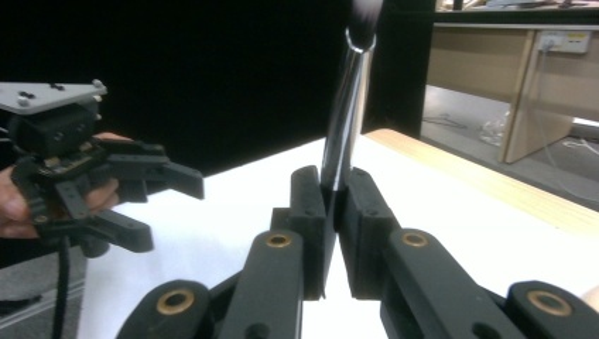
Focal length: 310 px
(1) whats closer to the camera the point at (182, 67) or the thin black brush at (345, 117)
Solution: The thin black brush at (345, 117).
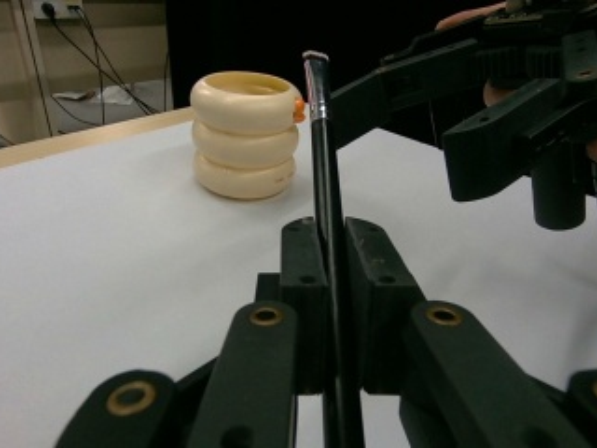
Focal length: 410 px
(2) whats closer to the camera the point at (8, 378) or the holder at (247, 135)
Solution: The point at (8, 378).
